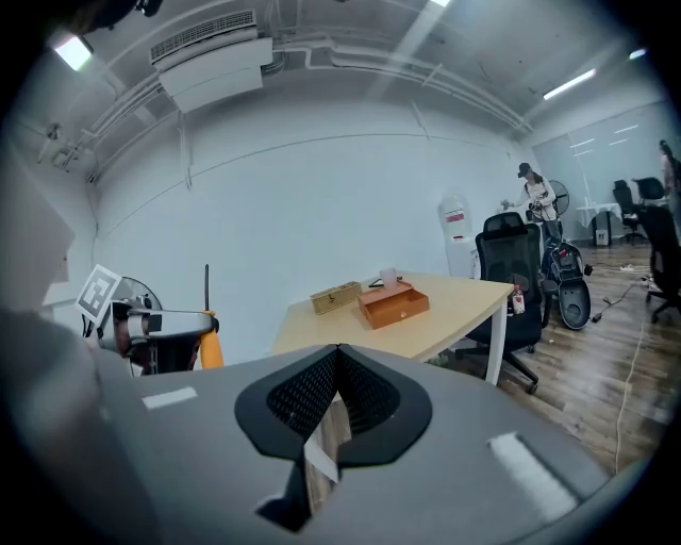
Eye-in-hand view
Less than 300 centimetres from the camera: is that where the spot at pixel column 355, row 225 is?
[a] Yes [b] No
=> [a]
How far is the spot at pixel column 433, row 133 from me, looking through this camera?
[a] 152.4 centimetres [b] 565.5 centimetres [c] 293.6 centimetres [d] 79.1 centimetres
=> [a]
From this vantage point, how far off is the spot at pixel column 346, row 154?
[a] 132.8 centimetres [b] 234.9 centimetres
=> [a]
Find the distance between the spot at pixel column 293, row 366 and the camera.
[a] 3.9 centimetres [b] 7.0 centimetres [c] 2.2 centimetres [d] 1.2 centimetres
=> [b]
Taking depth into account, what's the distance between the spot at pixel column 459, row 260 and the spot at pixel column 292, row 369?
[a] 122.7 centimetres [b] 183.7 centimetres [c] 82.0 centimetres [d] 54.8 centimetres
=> [b]
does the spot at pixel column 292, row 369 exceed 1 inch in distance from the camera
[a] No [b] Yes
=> [b]
